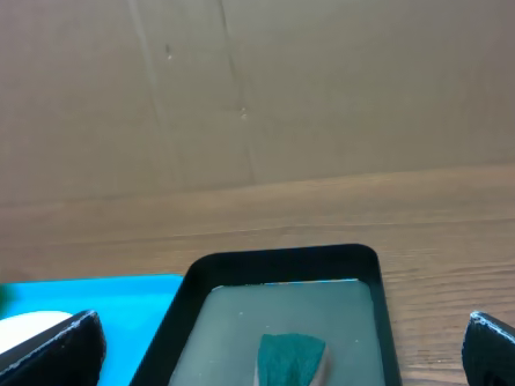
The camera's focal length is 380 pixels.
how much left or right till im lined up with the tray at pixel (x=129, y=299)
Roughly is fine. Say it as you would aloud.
One hundred seventy millimetres left
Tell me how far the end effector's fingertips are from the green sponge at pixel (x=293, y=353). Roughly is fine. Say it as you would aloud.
Two hundred three millimetres
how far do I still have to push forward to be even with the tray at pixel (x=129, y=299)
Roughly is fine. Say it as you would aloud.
Two hundred fifty-four millimetres
